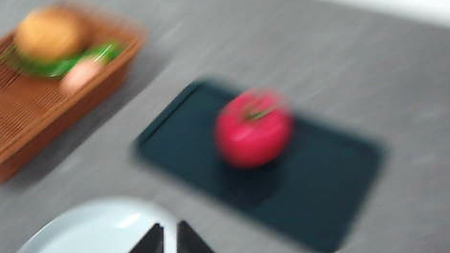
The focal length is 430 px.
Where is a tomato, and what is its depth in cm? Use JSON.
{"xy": [254, 129], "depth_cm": 45.9}
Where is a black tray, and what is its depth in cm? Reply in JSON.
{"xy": [334, 192], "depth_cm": 46.7}
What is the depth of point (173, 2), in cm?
77.4
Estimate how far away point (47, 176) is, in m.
0.531
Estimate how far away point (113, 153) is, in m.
0.546
